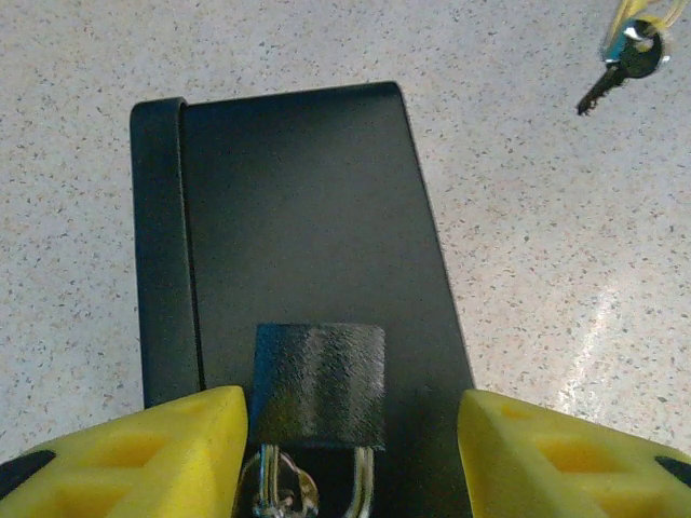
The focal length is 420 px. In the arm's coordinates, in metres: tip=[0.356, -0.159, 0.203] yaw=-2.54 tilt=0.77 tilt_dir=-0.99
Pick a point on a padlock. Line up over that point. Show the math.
Padlock: pixel (319, 380)
Spot straight below the gripper: (351, 412)
Error right in the image ~ -0.007 m
Error up in the image ~ 0.007 m
Image right, in the arm's axes = (cos(yaw), sin(yaw)) = (cos(-2.54), sin(-2.54)) = (-0.824, -0.566)
Image up, in the arm's axes = (-sin(yaw), cos(yaw)) = (0.566, -0.824)
Move = error right * image right + error up * image up = -0.007 * (-0.824, -0.566) + 0.007 * (0.566, -0.824) = (0.010, -0.002) m
New position = tip + move = (0.356, -0.159) + (0.010, -0.002) = (0.366, -0.161) m
Length of the move = sqrt(0.010**2 + (-0.002)**2) = 0.010 m
Lined up already (within 0.02 m)? 0.010 < 0.02, so yes
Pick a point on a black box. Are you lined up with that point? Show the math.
Black box: pixel (303, 216)
Spot straight below the gripper: (351, 412)
Error right in the image ~ -0.014 m
Error up in the image ~ 0.052 m
Image right, in the arm's axes = (cos(yaw), sin(yaw)) = (cos(-2.54), sin(-2.54)) = (-0.824, -0.566)
Image up, in the arm's axes = (-sin(yaw), cos(yaw)) = (0.566, -0.824)
Move = error right * image right + error up * image up = -0.014 * (-0.824, -0.566) + 0.052 * (0.566, -0.824) = (0.041, -0.035) m
New position = tip + move = (0.356, -0.159) + (0.041, -0.035) = (0.397, -0.194) m
Length of the move = sqrt(0.041**2 + (-0.035)**2) = 0.054 m
Lined up (within 0.02 m)? 0.054 >= 0.02, so no
